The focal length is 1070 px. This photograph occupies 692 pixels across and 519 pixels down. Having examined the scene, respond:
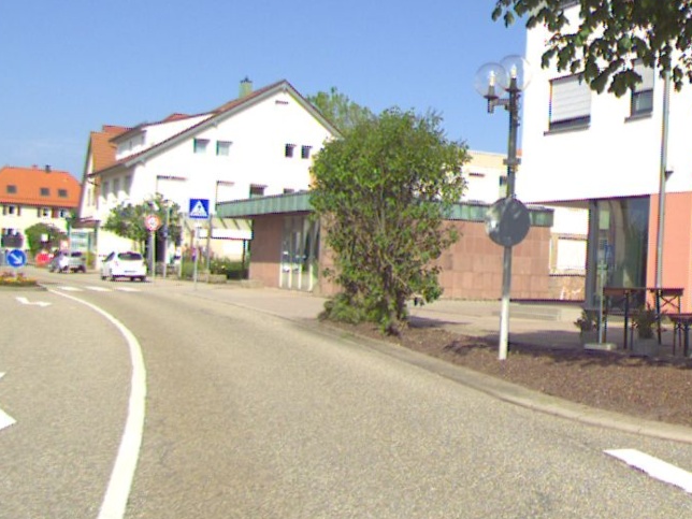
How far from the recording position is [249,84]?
7829 centimetres

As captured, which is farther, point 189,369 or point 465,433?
point 189,369

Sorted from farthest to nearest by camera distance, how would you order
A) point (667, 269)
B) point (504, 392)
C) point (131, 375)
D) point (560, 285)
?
point (560, 285) > point (667, 269) > point (131, 375) > point (504, 392)

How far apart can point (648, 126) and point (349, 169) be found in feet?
22.9

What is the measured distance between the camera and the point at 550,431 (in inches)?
337

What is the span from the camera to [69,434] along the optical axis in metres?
8.47

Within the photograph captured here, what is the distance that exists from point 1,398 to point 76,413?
1.25 metres

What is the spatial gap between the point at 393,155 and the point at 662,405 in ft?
27.9

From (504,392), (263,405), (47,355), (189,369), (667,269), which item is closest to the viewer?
(263,405)

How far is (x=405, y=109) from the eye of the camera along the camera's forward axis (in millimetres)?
17670

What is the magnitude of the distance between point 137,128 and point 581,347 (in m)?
60.4

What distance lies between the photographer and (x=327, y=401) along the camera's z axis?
1023 cm

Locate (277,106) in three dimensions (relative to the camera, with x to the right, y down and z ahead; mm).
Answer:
(-4254, -9758, 72487)

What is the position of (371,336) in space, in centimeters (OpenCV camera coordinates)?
(46, 122, 1778)

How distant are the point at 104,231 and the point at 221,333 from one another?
2436 inches

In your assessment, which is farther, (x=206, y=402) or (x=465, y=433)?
(x=206, y=402)

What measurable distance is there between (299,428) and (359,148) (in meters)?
9.64

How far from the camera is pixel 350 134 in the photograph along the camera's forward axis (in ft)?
61.7

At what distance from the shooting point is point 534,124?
26.0 metres

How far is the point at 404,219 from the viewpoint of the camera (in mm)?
17801

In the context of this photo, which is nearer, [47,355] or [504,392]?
[504,392]

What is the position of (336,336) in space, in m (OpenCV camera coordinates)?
(-0.10, 1.27, 18.32)

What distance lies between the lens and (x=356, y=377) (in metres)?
12.3
